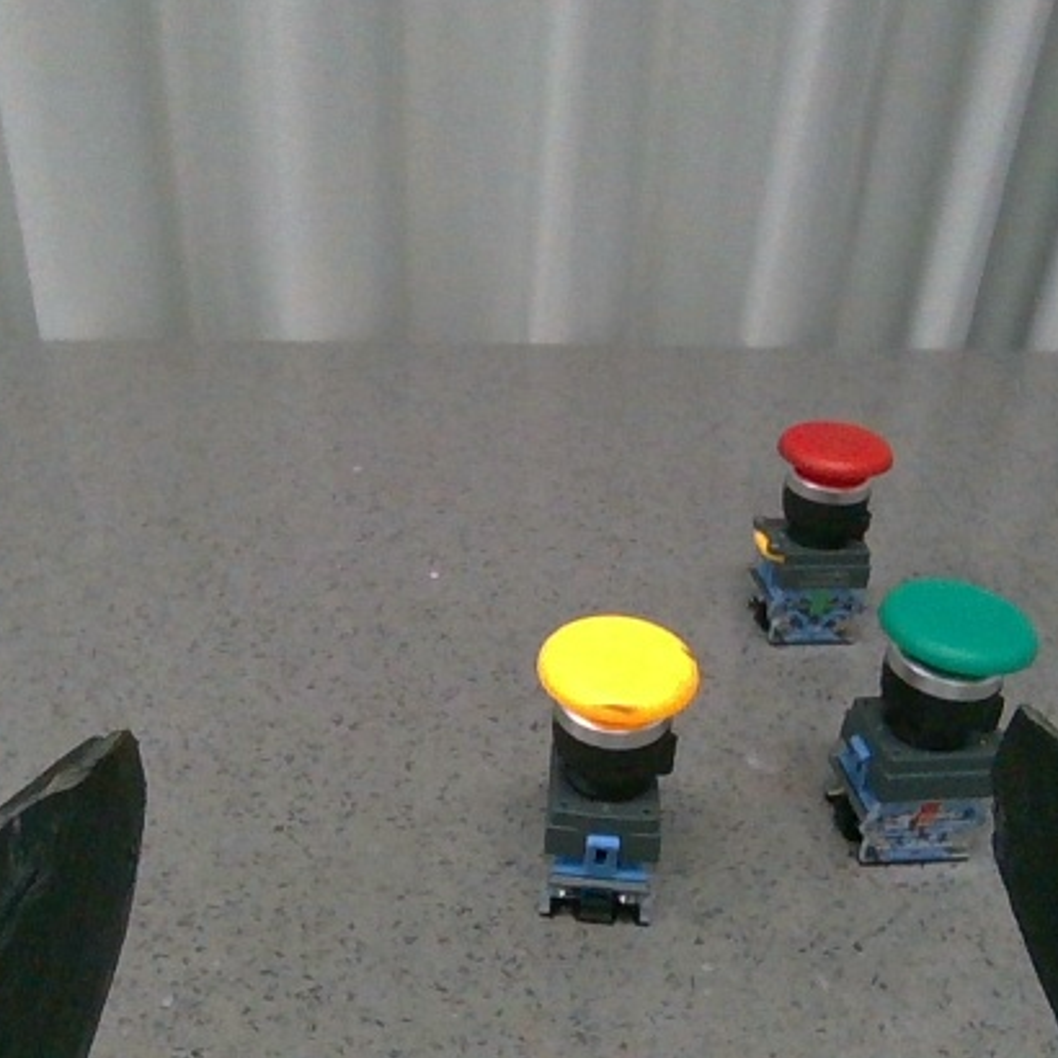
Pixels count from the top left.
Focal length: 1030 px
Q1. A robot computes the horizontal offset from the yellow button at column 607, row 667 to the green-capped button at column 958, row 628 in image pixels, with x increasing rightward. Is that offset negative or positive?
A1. positive

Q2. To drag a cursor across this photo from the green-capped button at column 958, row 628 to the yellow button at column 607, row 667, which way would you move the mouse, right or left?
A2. left

